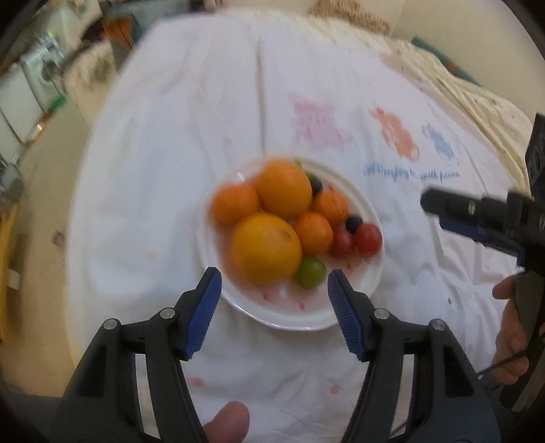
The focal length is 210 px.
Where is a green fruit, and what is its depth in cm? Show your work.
Pixel: (311, 273)
Endpoints: (304, 288), (317, 259)
Span in the image = sqrt((317 - 304)^2 + (288 - 259)^2) = 32 px
Real span: about 3.1 cm
Distance from the camera = focal length * real span / span in the image = 210 * 3.1 / 32 = 20.3 cm
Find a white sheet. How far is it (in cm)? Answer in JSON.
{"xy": [211, 94], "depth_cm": 30.1}
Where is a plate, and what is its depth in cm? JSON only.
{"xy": [281, 305], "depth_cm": 18.3}
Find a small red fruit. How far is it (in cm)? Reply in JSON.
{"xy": [368, 232], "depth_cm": 20.3}
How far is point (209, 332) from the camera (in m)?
0.16
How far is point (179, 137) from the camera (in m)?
0.25
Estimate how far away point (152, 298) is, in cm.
15.2
